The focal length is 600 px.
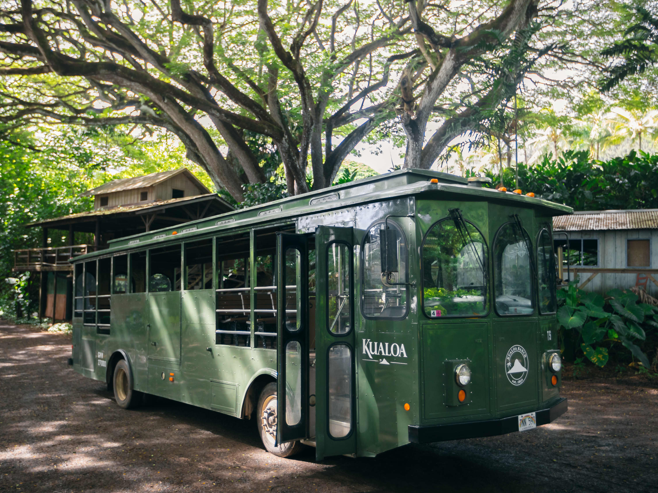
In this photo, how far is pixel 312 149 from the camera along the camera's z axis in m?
16.4

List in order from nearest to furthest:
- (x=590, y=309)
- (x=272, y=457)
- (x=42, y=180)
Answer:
(x=272, y=457), (x=590, y=309), (x=42, y=180)

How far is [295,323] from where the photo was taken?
6581 mm

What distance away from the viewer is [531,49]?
1544 cm

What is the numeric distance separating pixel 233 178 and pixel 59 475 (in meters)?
15.2

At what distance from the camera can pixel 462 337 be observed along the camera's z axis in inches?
213

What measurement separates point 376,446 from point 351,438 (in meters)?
0.29

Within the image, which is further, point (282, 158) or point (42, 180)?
point (42, 180)

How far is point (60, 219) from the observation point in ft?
77.9

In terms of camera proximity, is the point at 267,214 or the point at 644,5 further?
the point at 644,5

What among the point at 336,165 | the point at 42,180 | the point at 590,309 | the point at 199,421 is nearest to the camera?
the point at 199,421

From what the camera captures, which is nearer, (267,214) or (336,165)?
(267,214)

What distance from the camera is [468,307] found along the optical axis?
5480 mm

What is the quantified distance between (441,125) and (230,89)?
6332mm

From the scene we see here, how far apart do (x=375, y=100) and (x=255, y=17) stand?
504 cm

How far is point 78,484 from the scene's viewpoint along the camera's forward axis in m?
5.72

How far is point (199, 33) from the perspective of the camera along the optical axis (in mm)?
16126

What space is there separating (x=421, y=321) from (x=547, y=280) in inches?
71.7

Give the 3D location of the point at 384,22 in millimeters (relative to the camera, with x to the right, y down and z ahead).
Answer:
(1609, -6563, 17697)

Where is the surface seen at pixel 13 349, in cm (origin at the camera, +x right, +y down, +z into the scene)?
(-927, 304, 1738)

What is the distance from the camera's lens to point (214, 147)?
20118mm

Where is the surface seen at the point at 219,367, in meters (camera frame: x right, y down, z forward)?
(-1.40, 1.54, 7.59)

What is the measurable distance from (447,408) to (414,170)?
222cm
